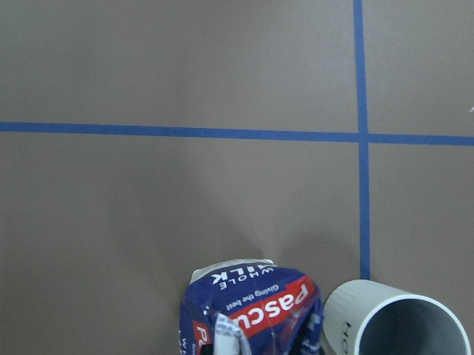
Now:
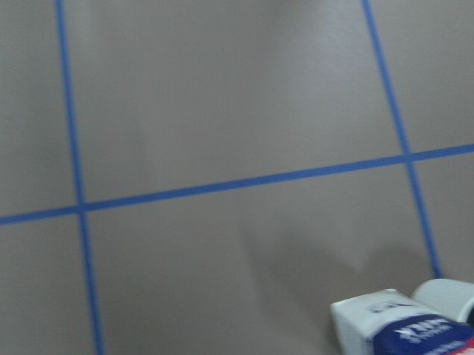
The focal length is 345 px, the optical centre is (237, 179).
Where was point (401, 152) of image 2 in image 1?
[357, 130]
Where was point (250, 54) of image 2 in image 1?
out of view
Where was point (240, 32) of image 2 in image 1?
out of view
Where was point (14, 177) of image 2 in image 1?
out of view
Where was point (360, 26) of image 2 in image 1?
out of view
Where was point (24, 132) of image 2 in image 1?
out of view
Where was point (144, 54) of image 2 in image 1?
out of view
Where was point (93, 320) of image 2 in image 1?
out of view
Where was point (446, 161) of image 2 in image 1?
[405, 151]
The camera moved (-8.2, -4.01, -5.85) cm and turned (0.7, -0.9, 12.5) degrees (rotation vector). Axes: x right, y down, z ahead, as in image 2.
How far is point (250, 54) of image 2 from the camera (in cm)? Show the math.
In image 1: out of view, so can't triangulate
Depth ≈ 43.4 cm
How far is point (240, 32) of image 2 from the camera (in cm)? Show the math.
In image 1: out of view, so can't triangulate
Depth ≈ 43.8 cm
